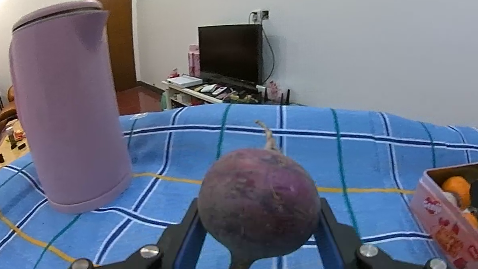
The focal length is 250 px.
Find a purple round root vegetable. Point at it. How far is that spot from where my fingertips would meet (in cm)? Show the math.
Where the fingertips would meet: pixel (258, 206), depth: about 13.1 cm
Purple round root vegetable: pixel (258, 203), depth: about 8.1 cm
Forward = object depth - fingertip depth = 8.1 - 13.1 = -5.0 cm
Right of the fingertips: about 0.0 cm
Down from the fingertips: about -1.4 cm
Total distance = sqrt(forward^2 + right^2 + down^2) = sqrt((-5.0)^2 + 0.0^2 + (-1.4)^2) = 5.2 cm
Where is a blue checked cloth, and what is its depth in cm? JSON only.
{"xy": [360, 161], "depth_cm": 30.3}
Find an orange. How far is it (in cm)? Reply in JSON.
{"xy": [458, 185], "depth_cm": 22.0}
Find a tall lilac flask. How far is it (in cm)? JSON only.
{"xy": [60, 60], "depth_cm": 17.0}
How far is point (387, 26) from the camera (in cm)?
109.4
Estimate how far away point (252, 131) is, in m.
0.329
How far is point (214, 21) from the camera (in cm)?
209.4
